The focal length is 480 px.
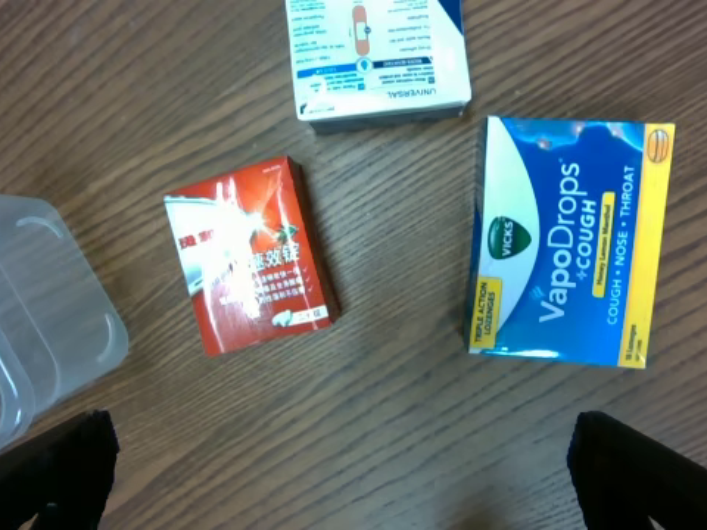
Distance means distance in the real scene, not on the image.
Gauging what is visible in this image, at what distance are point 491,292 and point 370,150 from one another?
0.318ft

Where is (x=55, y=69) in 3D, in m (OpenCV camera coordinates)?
(-0.176, -0.115, 0.273)

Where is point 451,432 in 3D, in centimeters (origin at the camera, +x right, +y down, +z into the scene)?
(5.4, 9.2, 26.4)

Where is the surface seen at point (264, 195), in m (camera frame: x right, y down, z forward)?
(-0.044, -0.034, 0.233)

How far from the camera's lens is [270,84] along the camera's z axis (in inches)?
10.19

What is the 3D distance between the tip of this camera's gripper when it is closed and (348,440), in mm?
188

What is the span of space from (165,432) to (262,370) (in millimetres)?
75

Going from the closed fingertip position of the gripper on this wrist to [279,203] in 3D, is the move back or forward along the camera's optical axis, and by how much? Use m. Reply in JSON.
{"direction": "forward", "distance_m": 0.138}

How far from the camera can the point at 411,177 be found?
0.25m

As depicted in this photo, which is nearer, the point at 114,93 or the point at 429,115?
the point at 429,115

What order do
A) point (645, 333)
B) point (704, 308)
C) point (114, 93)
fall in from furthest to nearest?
1. point (114, 93)
2. point (704, 308)
3. point (645, 333)

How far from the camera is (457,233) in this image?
0.25m

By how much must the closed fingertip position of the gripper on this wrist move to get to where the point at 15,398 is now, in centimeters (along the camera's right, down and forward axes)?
(-12.9, 1.8, 8.6)

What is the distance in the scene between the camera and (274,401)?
275mm

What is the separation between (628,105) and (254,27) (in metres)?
0.20

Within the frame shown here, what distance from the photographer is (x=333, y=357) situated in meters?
0.27

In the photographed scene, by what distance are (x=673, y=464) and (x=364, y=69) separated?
193 mm

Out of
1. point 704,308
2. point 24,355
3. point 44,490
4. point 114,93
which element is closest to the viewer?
point 44,490

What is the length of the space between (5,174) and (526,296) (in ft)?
1.01

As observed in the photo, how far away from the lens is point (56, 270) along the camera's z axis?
0.25m

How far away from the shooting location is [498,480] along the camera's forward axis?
0.26 m

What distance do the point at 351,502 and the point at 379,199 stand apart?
174 mm

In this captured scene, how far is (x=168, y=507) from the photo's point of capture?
0.29 m

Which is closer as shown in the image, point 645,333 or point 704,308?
point 645,333

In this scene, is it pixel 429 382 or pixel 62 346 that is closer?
pixel 62 346

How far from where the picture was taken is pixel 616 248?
219 millimetres

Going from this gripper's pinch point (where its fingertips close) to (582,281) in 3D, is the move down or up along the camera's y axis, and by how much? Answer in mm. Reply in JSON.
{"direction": "up", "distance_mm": 27}
